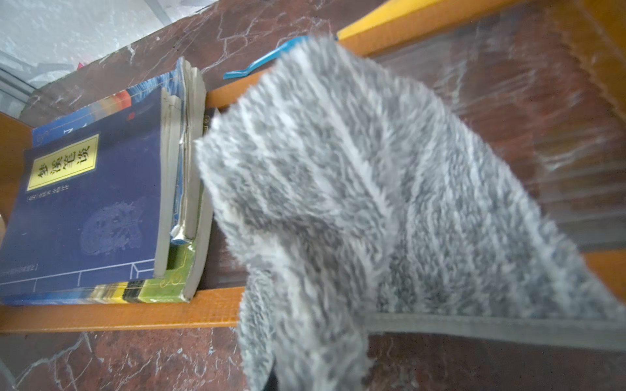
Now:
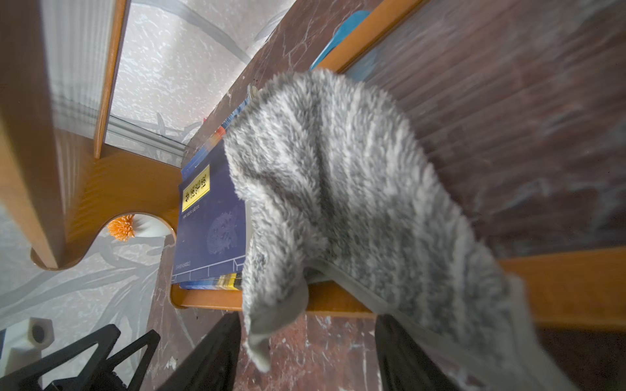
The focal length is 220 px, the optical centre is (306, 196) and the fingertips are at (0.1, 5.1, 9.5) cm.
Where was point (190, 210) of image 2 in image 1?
[47, 190]
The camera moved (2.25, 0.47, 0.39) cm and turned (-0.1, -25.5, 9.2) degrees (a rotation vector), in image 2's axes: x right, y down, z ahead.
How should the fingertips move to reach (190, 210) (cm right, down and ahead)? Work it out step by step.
Same point in image 1: (47, 190)
Lens distortion: small
With the camera's turn undone = (47, 190) rotated by (0.1, 25.5, -9.2) degrees = (209, 214)
Disparity in x = 209 - 190 = 19 px
Pixels from centre = 209 - 306 = -97 px
Depth = (focal length × move right - pixels from centre × move ahead) / disparity = (220 × 2.25 - (-97) × 0.39) / 19 = (495 - (-37.83)) / 19 = 532.83 / 19 = 28.0 cm
Right of the camera ≈ -14.7 cm
Down from the camera ≈ 1.6 cm
Offset = (right, down, depth) - fingertips = (-14.7, 1.6, 28.0) - (0.1, 5.1, 9.5) = (-14.8, -3.5, 18.5) cm
Would closing now pinch that exact spot? no
